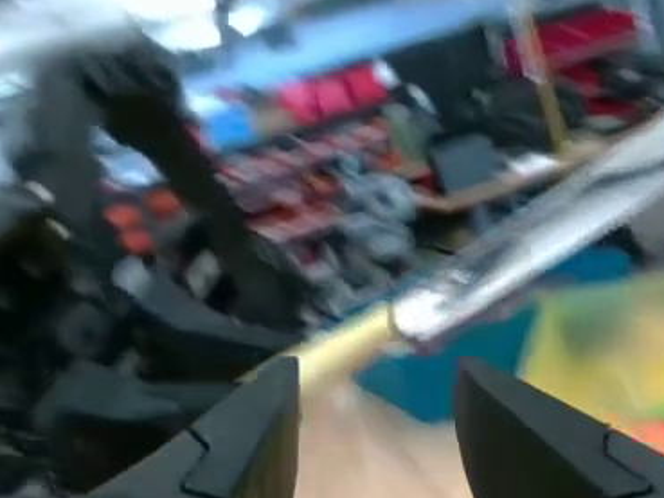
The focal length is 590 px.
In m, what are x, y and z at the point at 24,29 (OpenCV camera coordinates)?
(-2.004, -1.424, 3.784)

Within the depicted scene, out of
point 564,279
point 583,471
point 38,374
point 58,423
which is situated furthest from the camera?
point 564,279

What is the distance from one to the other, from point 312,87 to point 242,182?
17.73 inches

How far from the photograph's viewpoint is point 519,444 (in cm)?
7.7

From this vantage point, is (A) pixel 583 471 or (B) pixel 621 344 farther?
(B) pixel 621 344

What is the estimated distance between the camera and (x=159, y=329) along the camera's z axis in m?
0.229

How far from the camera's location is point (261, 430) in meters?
0.073

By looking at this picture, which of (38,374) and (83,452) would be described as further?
(38,374)

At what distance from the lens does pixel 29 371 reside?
214 mm

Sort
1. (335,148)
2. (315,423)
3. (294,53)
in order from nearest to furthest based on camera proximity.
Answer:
(315,423) → (335,148) → (294,53)

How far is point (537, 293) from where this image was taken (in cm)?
64.3

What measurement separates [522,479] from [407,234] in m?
2.281

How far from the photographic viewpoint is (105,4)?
12.584 feet

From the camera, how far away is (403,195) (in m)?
2.291

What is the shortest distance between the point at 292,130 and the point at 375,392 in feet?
5.901

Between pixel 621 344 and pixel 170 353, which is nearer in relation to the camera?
pixel 170 353

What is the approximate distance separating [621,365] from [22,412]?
0.440 m

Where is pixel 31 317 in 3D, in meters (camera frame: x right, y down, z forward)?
(-0.115, 0.026, 0.218)

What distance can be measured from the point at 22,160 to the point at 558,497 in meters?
0.377

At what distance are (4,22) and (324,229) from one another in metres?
2.906

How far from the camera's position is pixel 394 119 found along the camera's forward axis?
7.791ft

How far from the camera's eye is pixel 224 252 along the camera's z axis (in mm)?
301

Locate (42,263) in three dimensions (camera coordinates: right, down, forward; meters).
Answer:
(-0.112, 0.006, 0.221)
